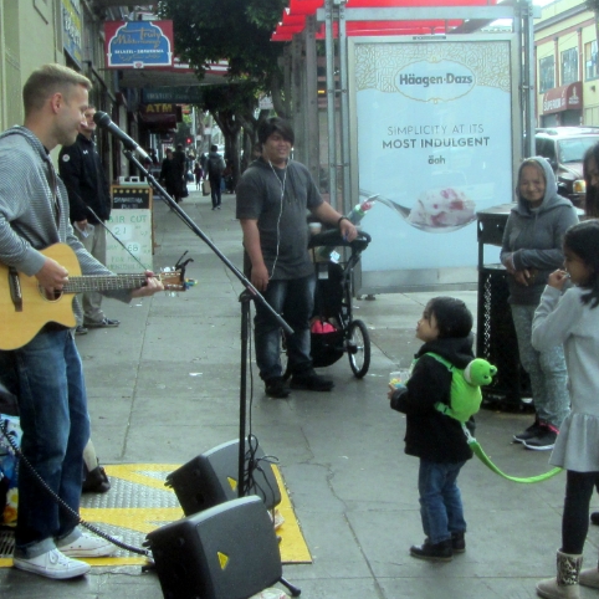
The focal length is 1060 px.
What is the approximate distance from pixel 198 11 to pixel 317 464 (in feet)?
62.0

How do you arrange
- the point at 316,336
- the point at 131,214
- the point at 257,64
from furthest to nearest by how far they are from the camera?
1. the point at 257,64
2. the point at 131,214
3. the point at 316,336

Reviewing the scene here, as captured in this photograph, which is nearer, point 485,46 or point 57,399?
point 57,399

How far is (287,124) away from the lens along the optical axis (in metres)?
6.99

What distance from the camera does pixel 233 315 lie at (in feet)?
36.0

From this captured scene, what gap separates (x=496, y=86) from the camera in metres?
8.85

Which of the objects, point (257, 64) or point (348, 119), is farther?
point (257, 64)

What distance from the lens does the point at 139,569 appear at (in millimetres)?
4315

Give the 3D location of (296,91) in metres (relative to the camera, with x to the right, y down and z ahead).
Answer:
(-0.03, -2.18, 11.06)

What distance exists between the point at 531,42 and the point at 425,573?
224 inches

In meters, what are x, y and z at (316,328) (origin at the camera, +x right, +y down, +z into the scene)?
(0.12, 0.21, 7.77)

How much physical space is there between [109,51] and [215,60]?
7.28 m

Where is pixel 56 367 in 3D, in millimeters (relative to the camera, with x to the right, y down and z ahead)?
(-937, 261, 4095)

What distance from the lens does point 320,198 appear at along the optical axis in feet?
24.7

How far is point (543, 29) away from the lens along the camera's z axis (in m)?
51.3

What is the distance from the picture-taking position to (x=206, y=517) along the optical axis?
12.2 ft

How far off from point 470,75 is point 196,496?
551 centimetres

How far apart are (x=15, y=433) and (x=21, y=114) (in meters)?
5.81

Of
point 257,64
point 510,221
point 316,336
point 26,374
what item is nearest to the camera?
point 26,374

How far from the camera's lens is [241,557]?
3.77m

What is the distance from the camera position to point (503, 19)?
9232 mm

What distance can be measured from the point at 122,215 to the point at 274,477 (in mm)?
8410

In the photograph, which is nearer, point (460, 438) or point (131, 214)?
point (460, 438)
